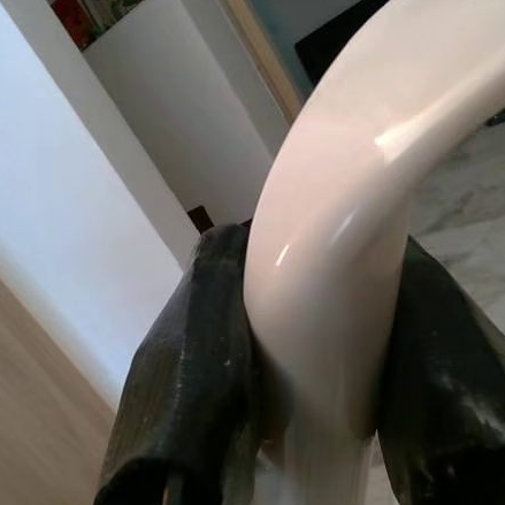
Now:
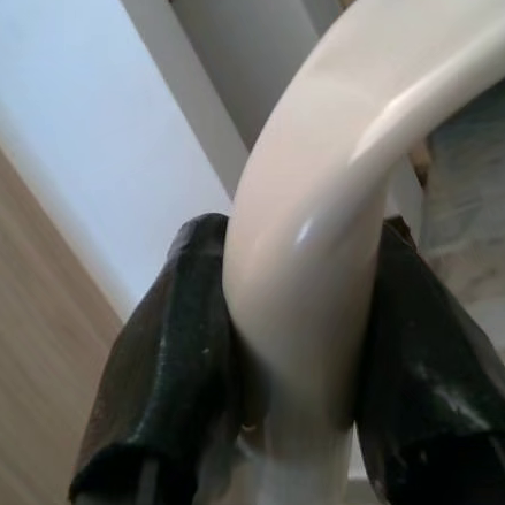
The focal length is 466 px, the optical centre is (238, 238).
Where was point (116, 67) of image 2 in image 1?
[38, 117]
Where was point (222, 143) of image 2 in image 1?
[141, 177]
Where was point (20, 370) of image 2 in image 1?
out of view
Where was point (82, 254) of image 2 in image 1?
[17, 292]
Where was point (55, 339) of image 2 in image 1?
out of view
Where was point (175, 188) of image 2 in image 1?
[102, 220]
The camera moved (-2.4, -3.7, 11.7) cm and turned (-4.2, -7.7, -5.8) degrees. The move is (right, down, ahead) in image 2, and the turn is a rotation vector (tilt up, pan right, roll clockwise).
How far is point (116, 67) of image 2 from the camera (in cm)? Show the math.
Match in image 1: (38, 117)
Lens distortion: small
Without the rotation = (38, 117) rotated by (4.2, 7.7, 5.8) degrees = (119, 70)
Shift in x = 119 − 116 = 3 px, too small to triangulate
Depth by eye ≈ 80.7 cm
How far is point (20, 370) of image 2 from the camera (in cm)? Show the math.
Match in image 1: out of view, so can't triangulate
Depth by eye ≈ 89.3 cm
